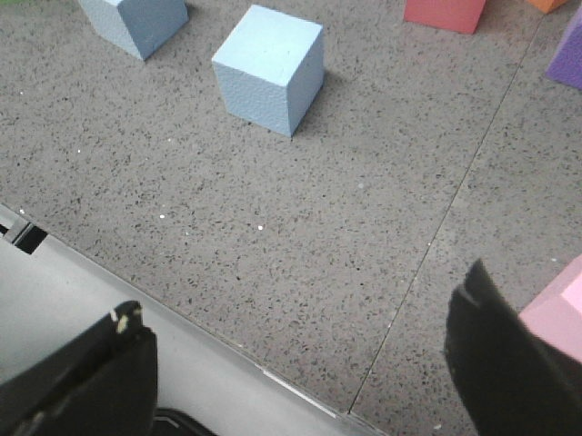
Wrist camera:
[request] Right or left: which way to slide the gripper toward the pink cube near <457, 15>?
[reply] Right.
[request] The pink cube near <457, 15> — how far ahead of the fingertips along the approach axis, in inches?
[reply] Roughly 12 inches.
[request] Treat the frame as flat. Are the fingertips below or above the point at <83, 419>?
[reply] Above.
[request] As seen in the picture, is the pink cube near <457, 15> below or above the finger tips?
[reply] Above.
